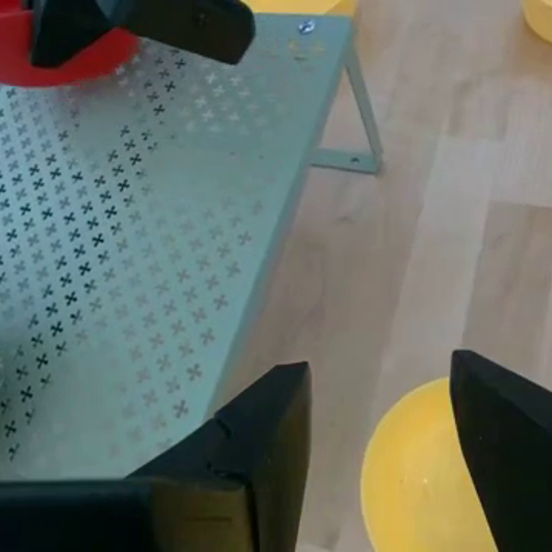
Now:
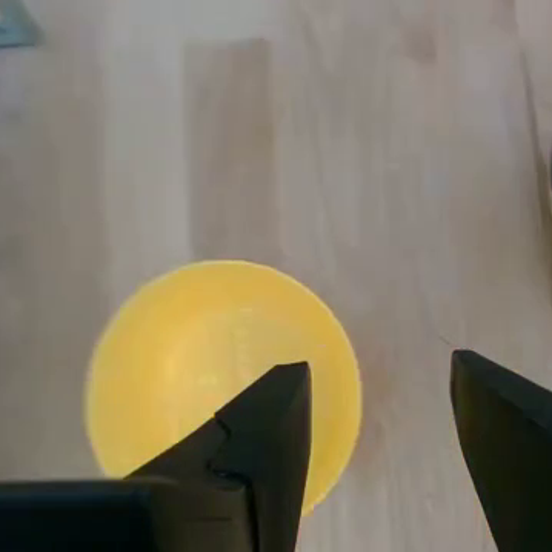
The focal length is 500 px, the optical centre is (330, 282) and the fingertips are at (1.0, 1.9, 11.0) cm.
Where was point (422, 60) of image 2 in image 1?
out of view
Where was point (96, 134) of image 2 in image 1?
[404, 250]
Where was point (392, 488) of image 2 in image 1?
out of view
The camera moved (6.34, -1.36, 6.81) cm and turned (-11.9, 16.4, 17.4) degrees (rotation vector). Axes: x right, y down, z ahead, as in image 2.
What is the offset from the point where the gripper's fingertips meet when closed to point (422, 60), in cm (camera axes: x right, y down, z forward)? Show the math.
Match in image 1: out of view, so can't triangulate
Estimated depth ≈ 27.4 cm
Right of the camera = (x - centre x) · depth / focal length = (422 - 330) · 27.4 / 500 = 5.0 cm
Down from the camera = (y - centre y) · depth / focal length = (60 - 282) · 27.4 / 500 = -12.2 cm
From the fingertips = (right, down, depth) - fingertips = (5.0, -12.2, 27.4) - (1.0, 1.9, 11.0) = (4.0, -14.1, 16.4) cm
Between the fingers? no
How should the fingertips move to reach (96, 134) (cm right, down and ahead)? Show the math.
Match in image 1: (404, 250)
Lens distortion: small
Corrected for the turn = (404, 250) rotated by (11.9, -16.4, -17.4) degrees = (232, 144)
Parallax in x = 232 - 96 = 136 px
Pixels from centre = 232 - 330 = -98 px
Depth = (focal length · move right - pixels from centre · move ahead) / parallax = (500 · 6.34 - (-98) · 6.81) / 136 = (3170 - (-667.38)) / 136 = 3837.38 / 136 = 28.2 cm
Right of the camera = (x - centre x) · depth / focal length = (96 - 330) · 28.2 / 500 = -13.2 cm
Down from the camera = (y - centre y) · depth / focal length = (134 - 282) · 28.2 / 500 = -8.3 cm
From the fingertips = (right, down, depth) - fingertips = (-13.2, -8.3, 28.2) - (1.0, 1.9, 11.0) = (-14.2, -10.2, 17.2) cm
Between the fingers? no
